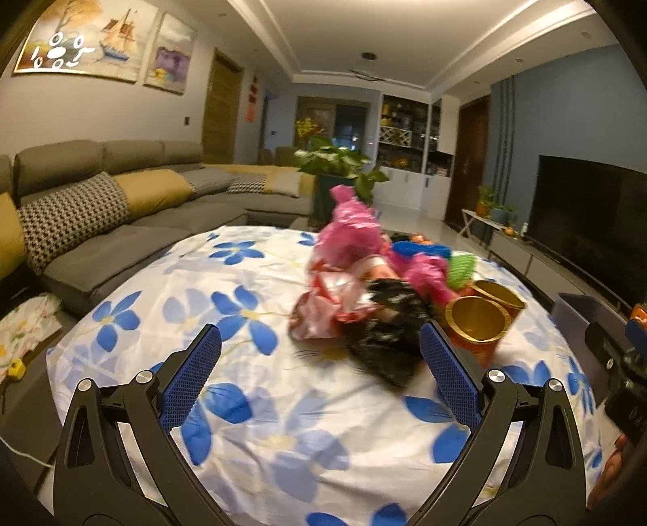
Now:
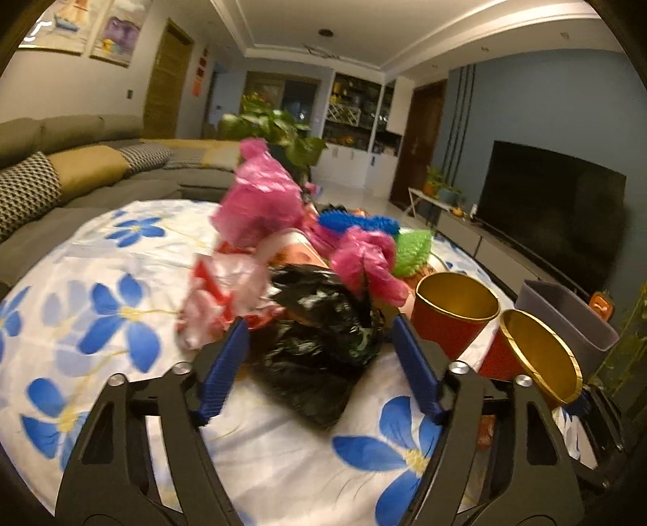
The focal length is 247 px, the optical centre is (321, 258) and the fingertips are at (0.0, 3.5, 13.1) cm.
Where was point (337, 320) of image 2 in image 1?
[413, 311]
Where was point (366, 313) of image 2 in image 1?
[429, 310]
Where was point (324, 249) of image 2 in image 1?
[398, 269]
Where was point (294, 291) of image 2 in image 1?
[385, 294]
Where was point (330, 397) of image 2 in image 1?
[404, 367]
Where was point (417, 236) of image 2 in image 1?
[465, 258]
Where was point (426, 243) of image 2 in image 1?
[471, 264]
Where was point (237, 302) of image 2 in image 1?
[344, 304]
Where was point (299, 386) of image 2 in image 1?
[384, 361]
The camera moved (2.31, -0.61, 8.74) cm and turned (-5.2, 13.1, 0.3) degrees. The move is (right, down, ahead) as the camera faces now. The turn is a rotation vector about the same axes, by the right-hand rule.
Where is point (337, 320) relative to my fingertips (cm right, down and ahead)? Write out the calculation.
Same point in image 1: (413, 311)
Lens distortion: too large to triangulate
Depth ~ 12.4 cm
Right of the camera = (x - centre x) * depth / focal length = (337 - 321) * 12.4 / 247 = 0.8 cm
Down from the camera = (y - centre y) * depth / focal length = (320 - 258) * 12.4 / 247 = 3.1 cm
Offset = (right, down, depth) - fingertips = (0.8, 3.1, 12.4) - (0.0, 3.5, 13.1) = (0.8, -0.4, -0.7) cm
If I closed now, would that point be between the fingertips? yes
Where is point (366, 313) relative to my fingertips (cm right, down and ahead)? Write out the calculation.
Same point in image 1: (429, 310)
Lens distortion: too large to triangulate
Depth ~ 13.1 cm
Right of the camera = (x - centre x) * depth / focal length = (366 - 321) * 13.1 / 247 = 2.4 cm
Down from the camera = (y - centre y) * depth / focal length = (313 - 258) * 13.1 / 247 = 2.9 cm
Offset = (right, down, depth) - fingertips = (2.4, 2.9, 13.1) - (0.0, 3.5, 13.1) = (2.4, -0.6, 0.0) cm
If I closed now, would that point be between the fingertips? maybe
